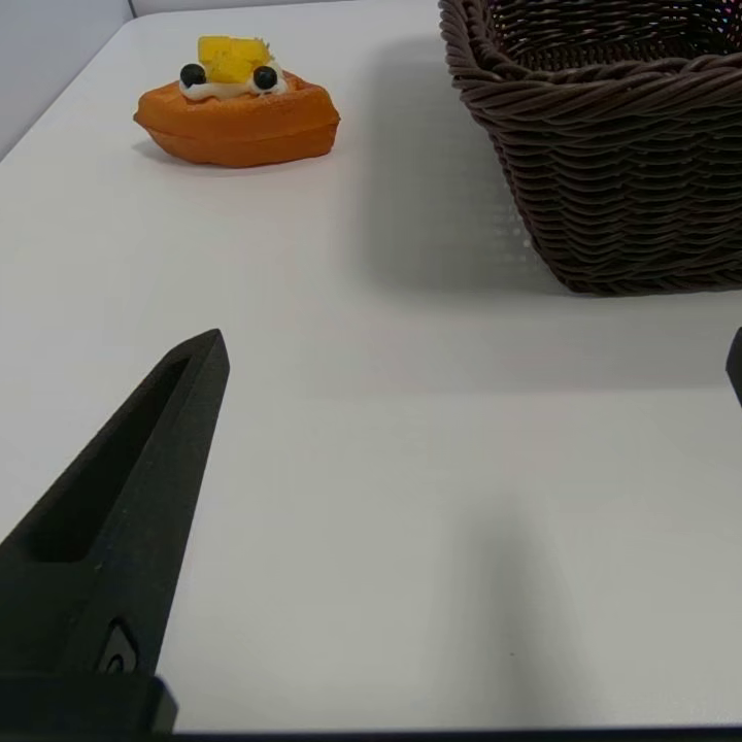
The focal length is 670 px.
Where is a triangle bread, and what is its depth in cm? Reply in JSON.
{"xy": [235, 108], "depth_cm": 34.8}
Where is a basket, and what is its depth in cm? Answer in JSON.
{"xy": [724, 197], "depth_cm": 23.2}
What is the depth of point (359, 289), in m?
0.294
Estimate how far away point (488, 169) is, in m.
0.362
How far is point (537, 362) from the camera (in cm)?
25.6
